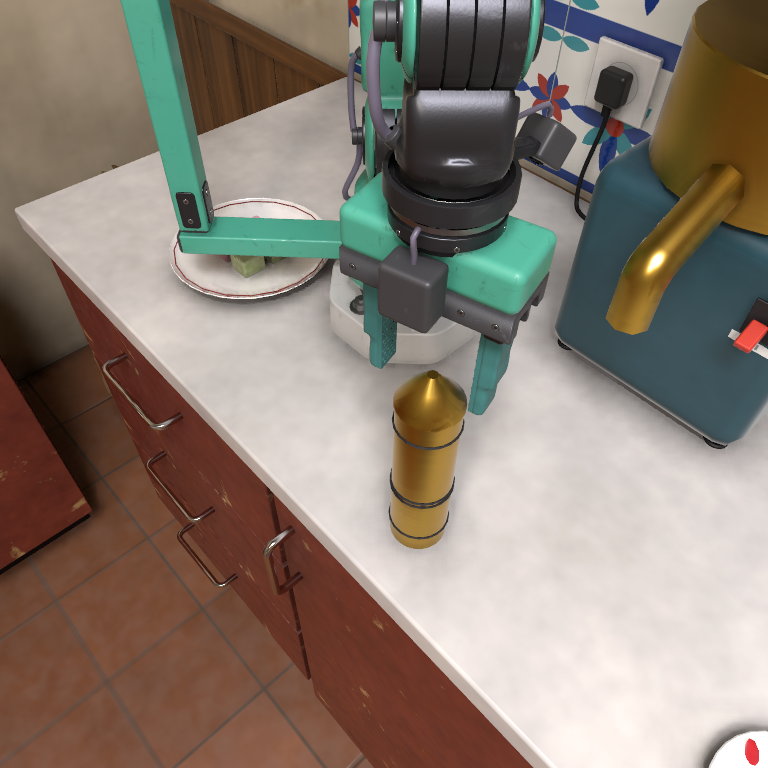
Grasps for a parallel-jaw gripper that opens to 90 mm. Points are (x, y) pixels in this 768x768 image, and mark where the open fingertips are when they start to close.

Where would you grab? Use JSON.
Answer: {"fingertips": [[378, 407], [481, 413]]}

